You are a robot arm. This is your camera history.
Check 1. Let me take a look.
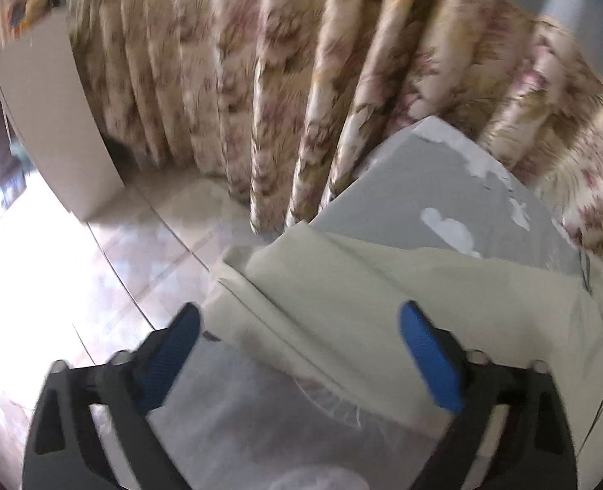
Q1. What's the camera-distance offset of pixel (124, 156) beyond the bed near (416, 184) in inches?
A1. About 31.6 inches further away.

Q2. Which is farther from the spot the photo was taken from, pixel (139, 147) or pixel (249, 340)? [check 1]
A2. Probably pixel (139, 147).

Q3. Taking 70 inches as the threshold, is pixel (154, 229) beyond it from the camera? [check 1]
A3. No.

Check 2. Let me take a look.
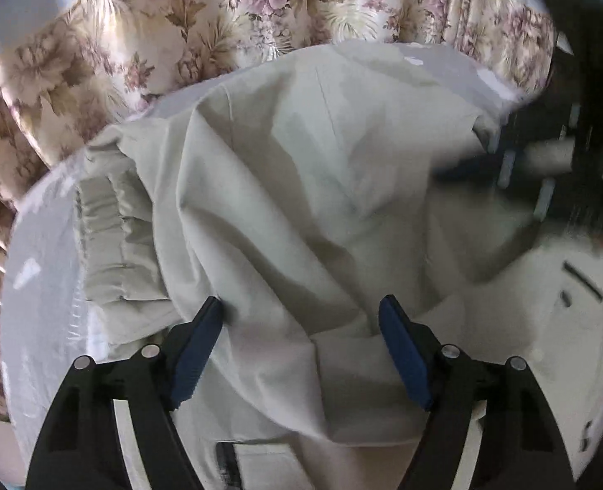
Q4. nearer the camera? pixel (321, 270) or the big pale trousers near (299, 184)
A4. Should be pixel (321, 270).

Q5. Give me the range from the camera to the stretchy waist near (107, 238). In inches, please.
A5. Roughly 5.6 inches.

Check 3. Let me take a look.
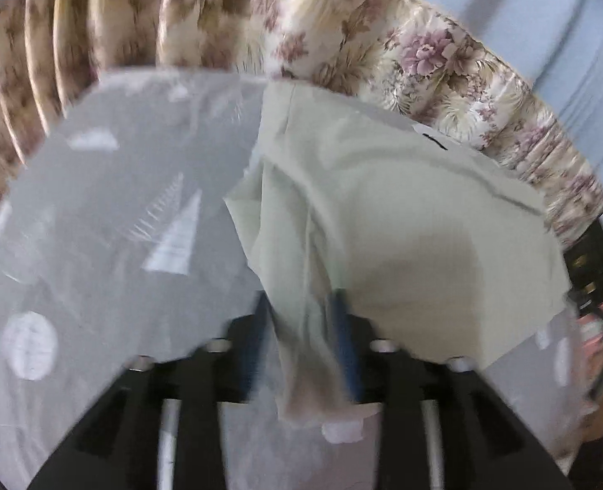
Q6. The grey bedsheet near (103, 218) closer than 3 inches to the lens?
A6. No.

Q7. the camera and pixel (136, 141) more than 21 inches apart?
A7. No.

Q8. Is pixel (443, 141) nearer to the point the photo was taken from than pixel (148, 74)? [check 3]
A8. No.

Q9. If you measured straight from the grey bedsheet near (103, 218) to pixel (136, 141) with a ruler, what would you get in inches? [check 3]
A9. Close to 4.0 inches.

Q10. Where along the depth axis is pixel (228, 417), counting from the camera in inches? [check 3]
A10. Somewhere near 5.1 inches.

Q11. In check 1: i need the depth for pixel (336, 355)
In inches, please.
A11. Approximately 5.4 inches.

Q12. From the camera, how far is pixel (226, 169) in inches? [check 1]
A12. Looks like 34.1 inches.

